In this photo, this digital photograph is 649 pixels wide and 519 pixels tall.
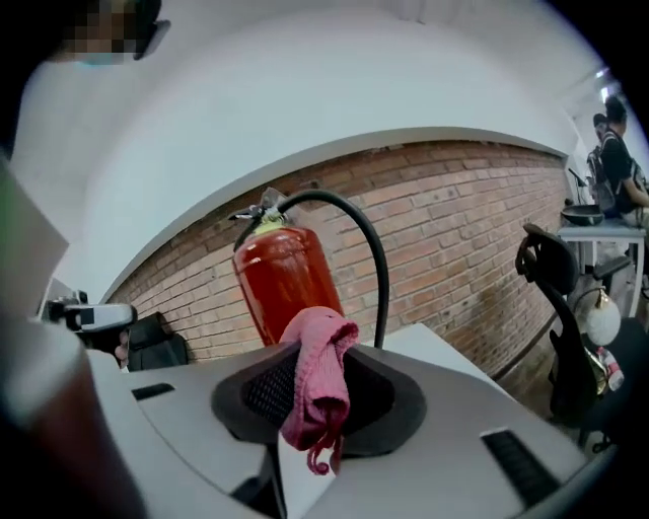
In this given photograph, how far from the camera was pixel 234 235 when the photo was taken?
572mm

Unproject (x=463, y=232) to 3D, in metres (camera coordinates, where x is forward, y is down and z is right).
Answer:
(0.510, -0.145, 0.603)

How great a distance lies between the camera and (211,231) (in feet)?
1.895

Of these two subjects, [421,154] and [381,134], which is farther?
[421,154]

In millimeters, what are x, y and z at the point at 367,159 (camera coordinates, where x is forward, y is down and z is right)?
(517, -418, 177)

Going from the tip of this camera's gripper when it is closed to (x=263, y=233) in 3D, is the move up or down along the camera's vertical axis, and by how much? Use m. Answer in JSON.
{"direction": "up", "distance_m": 0.092}

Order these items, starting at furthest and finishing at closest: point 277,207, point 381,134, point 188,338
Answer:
point 188,338, point 381,134, point 277,207

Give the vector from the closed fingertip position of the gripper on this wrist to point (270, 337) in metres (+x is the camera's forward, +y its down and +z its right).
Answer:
(0.064, 0.031, -0.055)

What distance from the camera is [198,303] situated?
0.607 metres

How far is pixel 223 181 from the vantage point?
0.412m

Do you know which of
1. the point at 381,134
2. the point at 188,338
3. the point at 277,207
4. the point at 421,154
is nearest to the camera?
the point at 277,207

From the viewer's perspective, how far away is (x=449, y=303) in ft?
1.740

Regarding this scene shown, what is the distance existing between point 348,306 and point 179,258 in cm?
82.2

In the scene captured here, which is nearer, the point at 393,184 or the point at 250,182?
the point at 250,182

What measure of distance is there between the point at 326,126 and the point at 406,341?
30.08 inches

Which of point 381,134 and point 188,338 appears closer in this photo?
point 381,134

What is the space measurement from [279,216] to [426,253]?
56.5 cm

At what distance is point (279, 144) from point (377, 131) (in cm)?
31.0

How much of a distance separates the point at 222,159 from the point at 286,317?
1.858ft

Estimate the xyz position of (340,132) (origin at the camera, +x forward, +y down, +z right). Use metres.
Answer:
(0.379, -0.409, 0.055)

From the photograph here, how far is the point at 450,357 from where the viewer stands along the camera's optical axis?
0.316 meters

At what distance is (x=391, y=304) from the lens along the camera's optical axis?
54.8cm

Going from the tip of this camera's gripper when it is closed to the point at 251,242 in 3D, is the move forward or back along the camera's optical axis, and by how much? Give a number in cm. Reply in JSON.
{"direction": "forward", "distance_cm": 5.7}

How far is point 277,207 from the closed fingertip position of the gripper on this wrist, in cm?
17.0

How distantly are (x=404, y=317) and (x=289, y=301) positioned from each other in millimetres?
549

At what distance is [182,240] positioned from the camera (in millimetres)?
592

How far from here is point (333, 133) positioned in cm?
38.1
